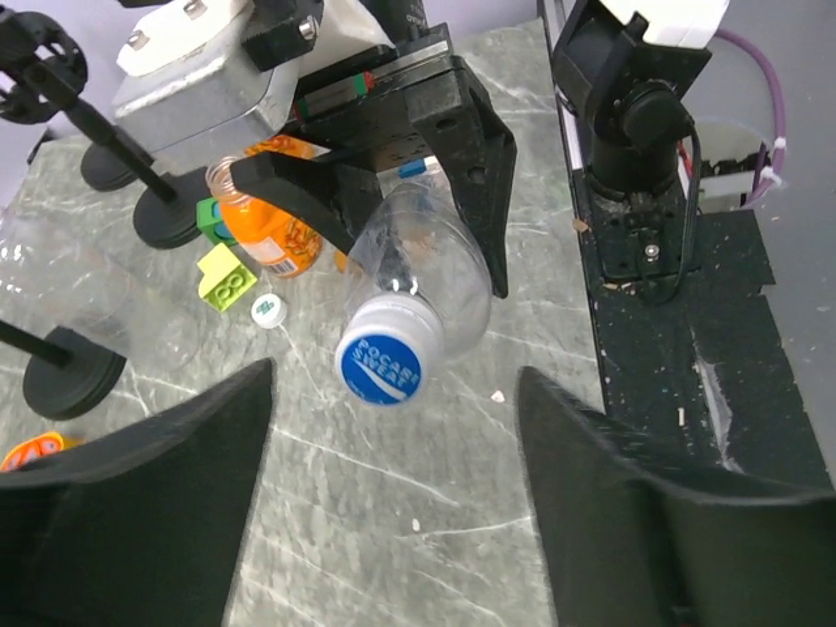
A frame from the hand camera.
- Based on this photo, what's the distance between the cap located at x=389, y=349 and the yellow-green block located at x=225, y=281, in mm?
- around 369 mm
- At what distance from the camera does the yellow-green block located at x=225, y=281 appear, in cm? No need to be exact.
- around 47 cm
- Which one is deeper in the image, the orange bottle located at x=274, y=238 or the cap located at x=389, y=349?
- the orange bottle
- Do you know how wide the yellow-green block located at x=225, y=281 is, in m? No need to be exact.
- around 0.05 m
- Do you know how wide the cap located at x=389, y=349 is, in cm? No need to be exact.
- around 3 cm
